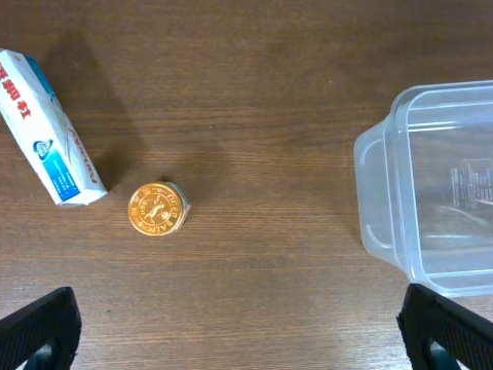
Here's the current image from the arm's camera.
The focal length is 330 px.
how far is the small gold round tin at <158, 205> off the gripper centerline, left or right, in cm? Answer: left 6.1 centimeters
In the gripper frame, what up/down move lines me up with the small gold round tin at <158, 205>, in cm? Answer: down 4.5 centimeters
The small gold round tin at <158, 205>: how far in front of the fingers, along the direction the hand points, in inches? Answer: approx. 5.4 inches
